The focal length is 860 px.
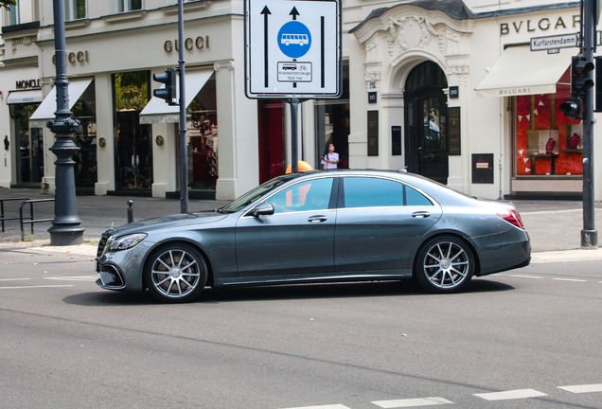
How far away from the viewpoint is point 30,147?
34781 millimetres

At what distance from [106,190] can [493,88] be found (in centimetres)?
1457

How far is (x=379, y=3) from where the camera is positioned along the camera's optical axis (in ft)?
82.3

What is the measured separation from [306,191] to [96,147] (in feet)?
72.6

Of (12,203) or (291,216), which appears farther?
(12,203)

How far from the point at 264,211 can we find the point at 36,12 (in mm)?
27275

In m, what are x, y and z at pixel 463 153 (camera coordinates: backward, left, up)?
(-23.45, -4.40, 1.37)

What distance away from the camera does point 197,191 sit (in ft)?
90.1

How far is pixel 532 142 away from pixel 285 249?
14567mm

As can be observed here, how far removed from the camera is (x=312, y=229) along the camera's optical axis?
9.75 meters

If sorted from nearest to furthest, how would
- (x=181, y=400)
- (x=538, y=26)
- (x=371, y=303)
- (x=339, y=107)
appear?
(x=181, y=400) < (x=371, y=303) < (x=538, y=26) < (x=339, y=107)

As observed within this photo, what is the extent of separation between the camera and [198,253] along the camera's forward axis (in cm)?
958

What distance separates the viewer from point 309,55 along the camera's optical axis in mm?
13602

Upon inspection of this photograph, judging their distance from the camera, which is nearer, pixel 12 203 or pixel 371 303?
pixel 371 303

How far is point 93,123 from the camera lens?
30734mm

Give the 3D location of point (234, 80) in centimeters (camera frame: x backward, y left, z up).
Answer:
(-2627, 203, 378)

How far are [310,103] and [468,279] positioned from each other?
17.0 metres

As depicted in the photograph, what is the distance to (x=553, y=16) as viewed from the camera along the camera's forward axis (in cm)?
2173

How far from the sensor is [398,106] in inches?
989

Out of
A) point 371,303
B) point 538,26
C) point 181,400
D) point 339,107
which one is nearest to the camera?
point 181,400

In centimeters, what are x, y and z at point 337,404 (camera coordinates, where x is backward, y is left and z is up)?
(-557, -23, -129)

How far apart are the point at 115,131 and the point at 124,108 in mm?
924
